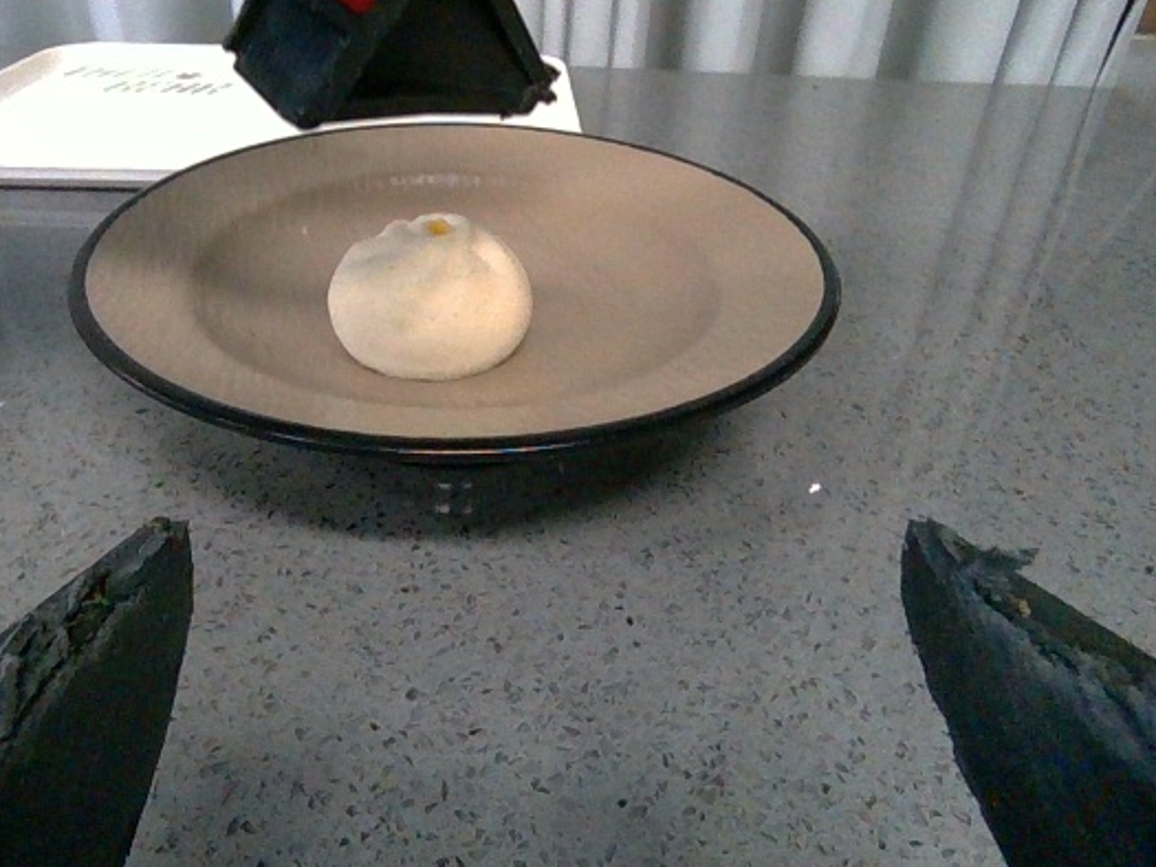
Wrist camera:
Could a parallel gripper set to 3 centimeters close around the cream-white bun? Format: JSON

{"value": false}

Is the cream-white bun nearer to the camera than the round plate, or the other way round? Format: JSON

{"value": "cream-white bun"}

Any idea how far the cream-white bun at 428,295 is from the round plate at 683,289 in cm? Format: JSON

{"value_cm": 9.3}

